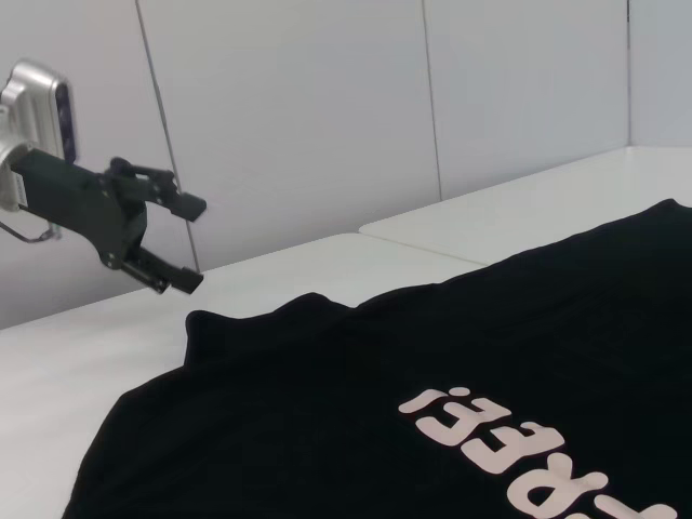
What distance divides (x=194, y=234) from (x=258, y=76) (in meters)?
0.22

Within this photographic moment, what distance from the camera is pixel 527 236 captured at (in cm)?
75.0

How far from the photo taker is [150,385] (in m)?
0.49

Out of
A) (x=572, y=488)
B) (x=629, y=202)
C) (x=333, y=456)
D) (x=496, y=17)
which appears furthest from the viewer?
(x=496, y=17)

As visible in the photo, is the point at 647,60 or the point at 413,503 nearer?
the point at 413,503

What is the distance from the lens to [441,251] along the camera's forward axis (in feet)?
2.44

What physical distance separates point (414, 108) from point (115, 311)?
0.51 meters

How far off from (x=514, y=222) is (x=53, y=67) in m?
0.57

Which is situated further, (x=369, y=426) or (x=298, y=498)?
(x=369, y=426)

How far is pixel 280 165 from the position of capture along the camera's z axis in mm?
887

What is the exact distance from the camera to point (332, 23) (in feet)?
2.87

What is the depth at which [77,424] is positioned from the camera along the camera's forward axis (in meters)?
0.47

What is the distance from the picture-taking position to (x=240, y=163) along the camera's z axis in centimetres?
86.1

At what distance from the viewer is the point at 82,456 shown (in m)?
0.43

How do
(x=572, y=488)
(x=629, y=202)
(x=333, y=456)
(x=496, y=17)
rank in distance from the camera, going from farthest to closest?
(x=496, y=17)
(x=629, y=202)
(x=333, y=456)
(x=572, y=488)

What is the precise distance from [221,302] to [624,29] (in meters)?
0.83

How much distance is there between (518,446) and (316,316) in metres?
0.26

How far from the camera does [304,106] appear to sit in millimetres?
884

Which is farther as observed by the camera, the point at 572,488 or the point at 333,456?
the point at 333,456

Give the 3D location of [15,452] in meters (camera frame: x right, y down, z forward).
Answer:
(-0.226, 0.128, 0.443)

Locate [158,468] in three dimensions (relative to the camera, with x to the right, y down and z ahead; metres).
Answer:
(-0.114, 0.122, 0.387)

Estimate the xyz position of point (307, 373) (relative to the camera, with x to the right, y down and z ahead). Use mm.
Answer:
(-33, 83, 481)

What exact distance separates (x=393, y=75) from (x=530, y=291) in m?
0.47
